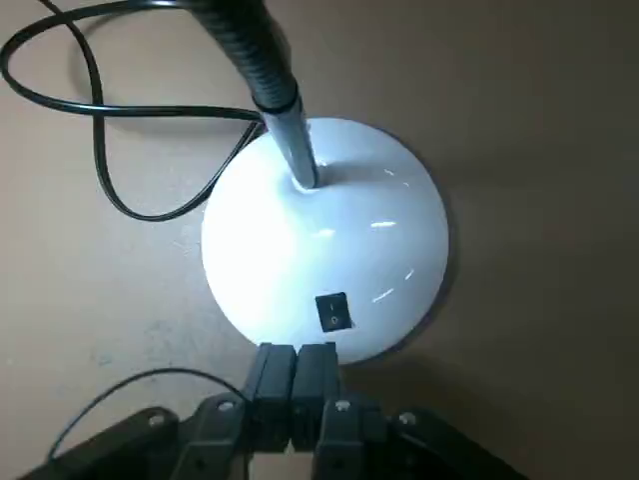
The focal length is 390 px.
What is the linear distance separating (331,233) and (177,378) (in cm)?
12.7

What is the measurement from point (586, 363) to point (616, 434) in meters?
0.041

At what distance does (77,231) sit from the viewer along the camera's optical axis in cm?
23.5

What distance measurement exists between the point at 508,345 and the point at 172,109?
0.720ft

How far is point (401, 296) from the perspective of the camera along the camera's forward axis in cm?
21.4

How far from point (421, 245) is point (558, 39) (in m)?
0.144

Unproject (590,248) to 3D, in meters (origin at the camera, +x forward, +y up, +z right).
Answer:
(0.217, -0.002, 0.152)

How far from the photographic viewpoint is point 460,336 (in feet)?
0.722

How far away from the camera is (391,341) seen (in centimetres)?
21.5

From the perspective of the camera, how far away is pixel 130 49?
236 mm

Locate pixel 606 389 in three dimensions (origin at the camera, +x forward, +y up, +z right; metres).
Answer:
(0.214, -0.081, 0.159)

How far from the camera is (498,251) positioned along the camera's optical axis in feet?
0.722

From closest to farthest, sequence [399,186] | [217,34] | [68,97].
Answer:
[217,34] → [399,186] → [68,97]

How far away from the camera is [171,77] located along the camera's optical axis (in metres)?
0.234

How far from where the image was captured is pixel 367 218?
0.215 meters

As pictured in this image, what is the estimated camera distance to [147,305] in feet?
0.760

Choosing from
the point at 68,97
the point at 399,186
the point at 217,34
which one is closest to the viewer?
the point at 217,34

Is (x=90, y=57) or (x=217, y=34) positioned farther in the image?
(x=90, y=57)

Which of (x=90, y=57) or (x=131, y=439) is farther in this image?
(x=90, y=57)

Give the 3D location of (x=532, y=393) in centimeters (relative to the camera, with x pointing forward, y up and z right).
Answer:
(21.7, -8.4, 11.9)

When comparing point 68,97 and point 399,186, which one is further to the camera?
point 68,97

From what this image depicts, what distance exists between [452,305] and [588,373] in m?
0.084

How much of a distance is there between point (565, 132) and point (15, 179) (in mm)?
332
